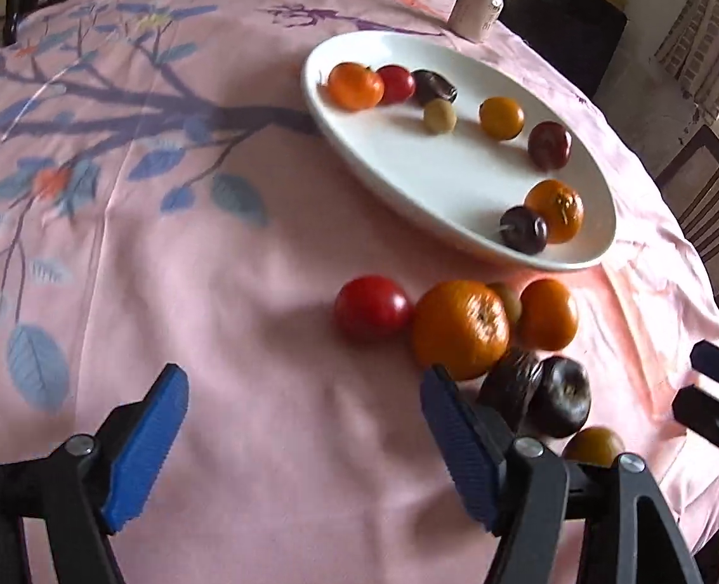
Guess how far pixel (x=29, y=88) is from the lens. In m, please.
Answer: 0.193 m or so.
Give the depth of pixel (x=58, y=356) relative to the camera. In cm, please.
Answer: 12.2 cm or so.
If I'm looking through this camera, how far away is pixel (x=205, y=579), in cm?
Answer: About 10.2 cm.
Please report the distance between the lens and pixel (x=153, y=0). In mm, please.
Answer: Roughly 300 mm from the viewpoint.
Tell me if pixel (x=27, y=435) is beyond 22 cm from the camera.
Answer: No.
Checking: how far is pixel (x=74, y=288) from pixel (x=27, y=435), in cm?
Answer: Roughly 6.9 cm in a straight line.
